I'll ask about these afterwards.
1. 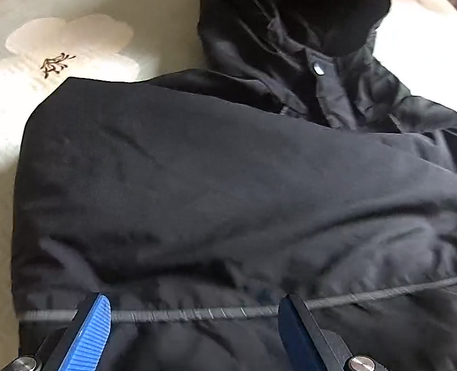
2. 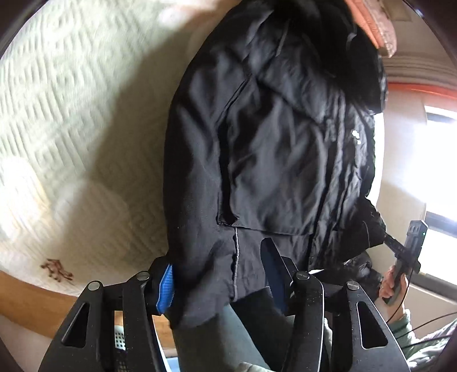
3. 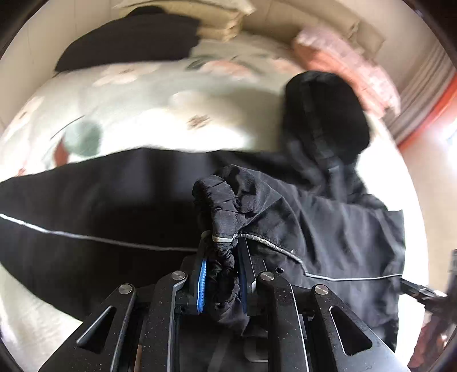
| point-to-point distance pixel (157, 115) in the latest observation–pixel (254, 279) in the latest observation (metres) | 0.313 |
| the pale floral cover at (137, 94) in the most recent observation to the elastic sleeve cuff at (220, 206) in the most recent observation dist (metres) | 0.362 |
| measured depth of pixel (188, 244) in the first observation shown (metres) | 0.160 |
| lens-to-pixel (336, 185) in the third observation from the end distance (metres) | 0.191 |
